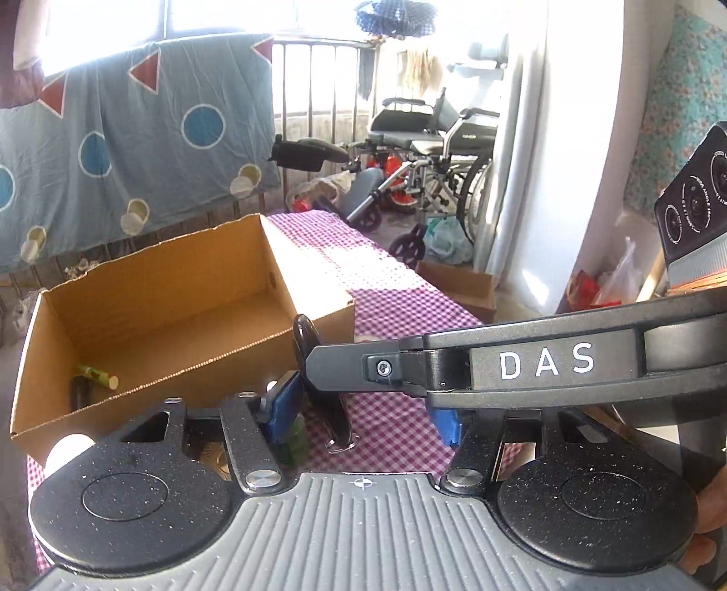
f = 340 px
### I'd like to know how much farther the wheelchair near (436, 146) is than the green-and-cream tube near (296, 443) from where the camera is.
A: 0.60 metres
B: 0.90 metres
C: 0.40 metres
B

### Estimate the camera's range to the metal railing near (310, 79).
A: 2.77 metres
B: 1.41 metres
B

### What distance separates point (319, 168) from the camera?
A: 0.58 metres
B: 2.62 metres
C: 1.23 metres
C

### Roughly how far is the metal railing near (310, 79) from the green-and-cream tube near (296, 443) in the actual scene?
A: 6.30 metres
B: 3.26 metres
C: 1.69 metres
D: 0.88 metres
C

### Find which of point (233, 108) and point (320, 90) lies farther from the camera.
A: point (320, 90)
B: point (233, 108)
A

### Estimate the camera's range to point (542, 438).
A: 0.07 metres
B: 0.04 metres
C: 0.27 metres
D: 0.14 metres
A

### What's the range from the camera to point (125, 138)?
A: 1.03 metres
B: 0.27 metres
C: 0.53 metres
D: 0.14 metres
A

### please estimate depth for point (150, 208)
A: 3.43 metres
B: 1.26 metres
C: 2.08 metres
B

